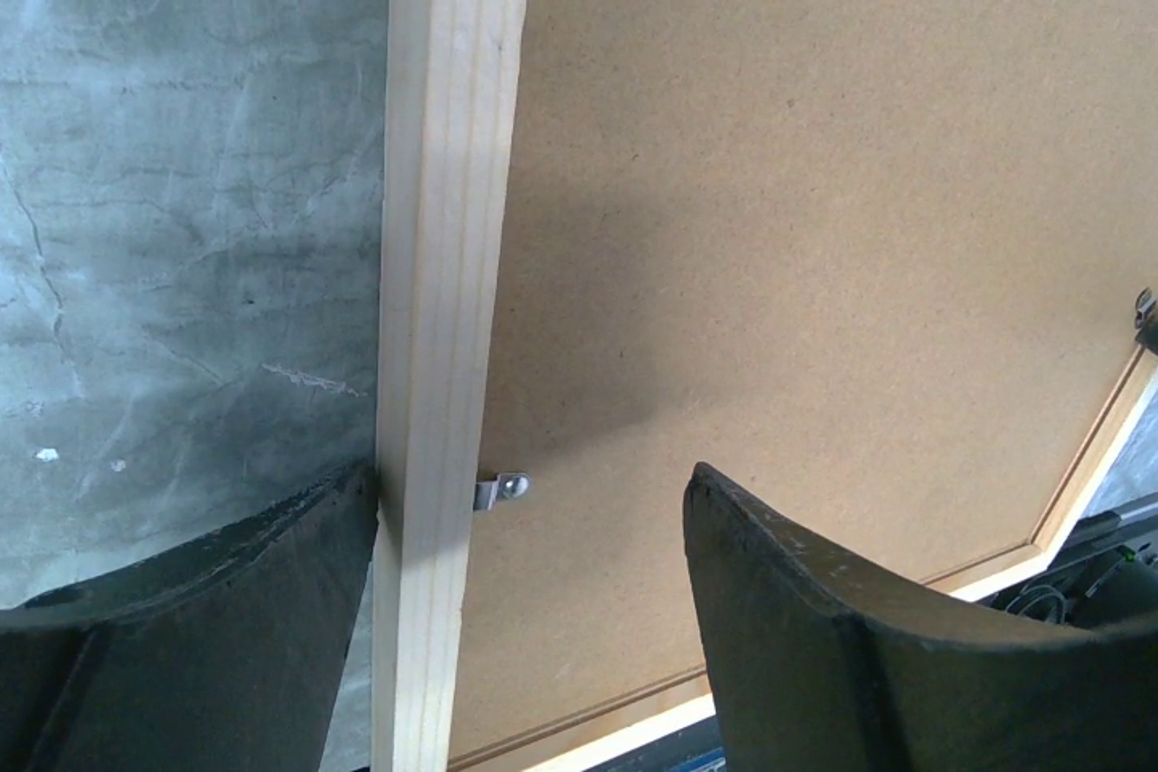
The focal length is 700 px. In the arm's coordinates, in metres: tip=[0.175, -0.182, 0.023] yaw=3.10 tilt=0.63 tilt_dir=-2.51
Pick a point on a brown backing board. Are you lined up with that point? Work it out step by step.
Brown backing board: at (853, 209)
Going straight down, the gripper lands at: (503, 445)
Offset right in the image: about 0.095 m
Offset up in the image: about 0.043 m
Image right, in the arm's axes = (cos(yaw), sin(yaw)) = (cos(3.10), sin(3.10)) = (-0.999, 0.042)
Image up, in the arm's axes = (-sin(yaw), cos(yaw)) = (-0.042, -0.999)
Move = offset right * image right + offset up * image up = 0.095 * (-0.999, 0.042) + 0.043 * (-0.042, -0.999) = (-0.097, -0.039) m
New position = tip + move = (0.175, -0.182) + (-0.097, -0.039) = (0.078, -0.221) m
Length of the move = sqrt((-0.097)^2 + (-0.039)^2) = 0.105 m
Lined up (within 0.02 m)? 0.105 >= 0.02, so no
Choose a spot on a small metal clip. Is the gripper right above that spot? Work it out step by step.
Small metal clip: at (512, 483)
Going straight down, the gripper lands at: (503, 445)
Offset right in the image: about 0.001 m
Offset up in the image: about -0.011 m
Image right, in the arm's axes = (cos(yaw), sin(yaw)) = (cos(3.10), sin(3.10)) = (-0.999, 0.042)
Image up, in the arm's axes = (-sin(yaw), cos(yaw)) = (-0.042, -0.999)
Move = offset right * image right + offset up * image up = 0.001 * (-0.999, 0.042) + (-0.011) * (-0.042, -0.999) = (-0.001, 0.011) m
New position = tip + move = (0.175, -0.182) + (-0.001, 0.011) = (0.174, -0.171) m
Length of the move = sqrt((-0.001)^2 + 0.011^2) = 0.011 m
Lined up (within 0.02 m)? 0.011 < 0.02, so yes
